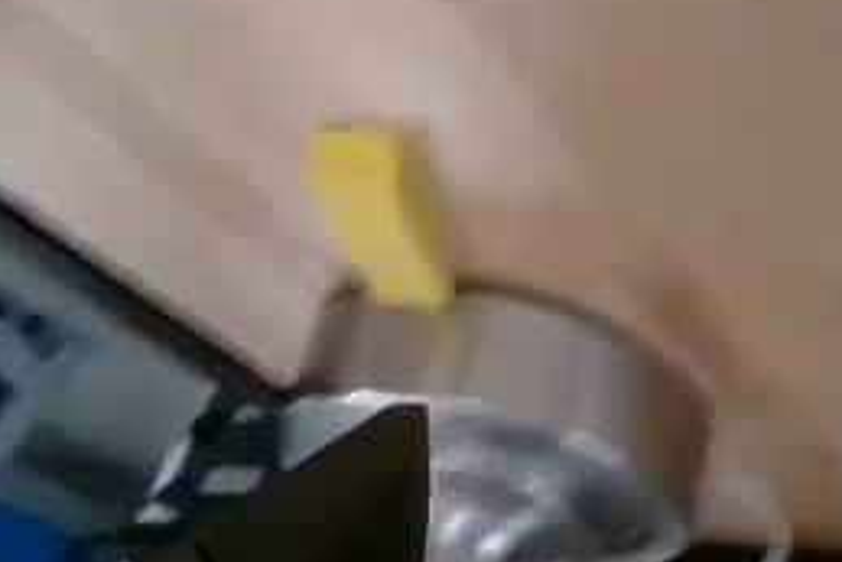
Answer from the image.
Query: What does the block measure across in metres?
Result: 0.027 meters
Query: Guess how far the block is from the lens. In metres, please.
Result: 0.239 meters
